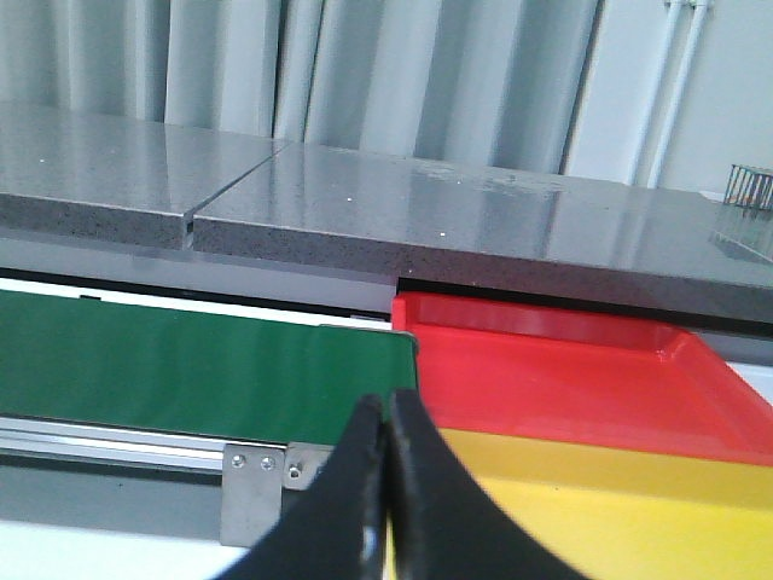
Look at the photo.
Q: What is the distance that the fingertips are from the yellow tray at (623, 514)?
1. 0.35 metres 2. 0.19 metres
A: 1. 0.35 metres
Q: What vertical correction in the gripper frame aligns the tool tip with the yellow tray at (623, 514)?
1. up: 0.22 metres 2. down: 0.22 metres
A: 2. down: 0.22 metres
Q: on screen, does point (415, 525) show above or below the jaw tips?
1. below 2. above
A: 1. below
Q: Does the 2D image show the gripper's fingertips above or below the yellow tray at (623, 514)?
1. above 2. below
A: 1. above
